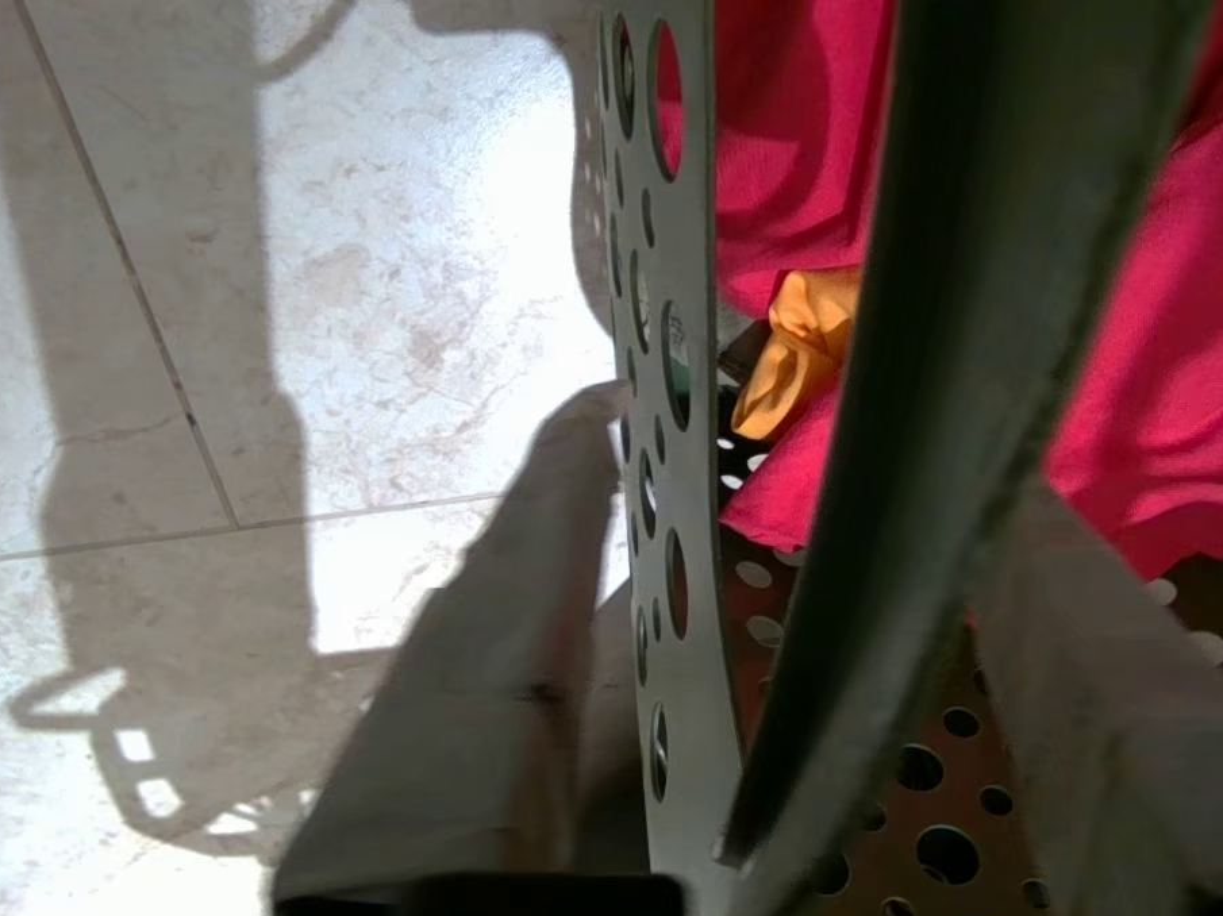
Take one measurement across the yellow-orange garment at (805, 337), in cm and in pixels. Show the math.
Physical size ≈ 5.8 cm
Opposite edges: (771, 437), (829, 269)
Size in the image = √((829 − 771)² + (437 − 269)²) = 178 px
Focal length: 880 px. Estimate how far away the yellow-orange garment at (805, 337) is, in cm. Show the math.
Depth = focal length × physical size / size in the image = 880 × 5.8 / 178 = 28.7 cm
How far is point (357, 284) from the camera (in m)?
0.433
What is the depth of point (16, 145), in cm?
37.6
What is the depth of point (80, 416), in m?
0.442
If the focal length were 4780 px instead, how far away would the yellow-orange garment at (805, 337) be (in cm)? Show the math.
Depth = focal length × physical size / size in the image = 4780 × 5.8 / 178 = 155.8 cm
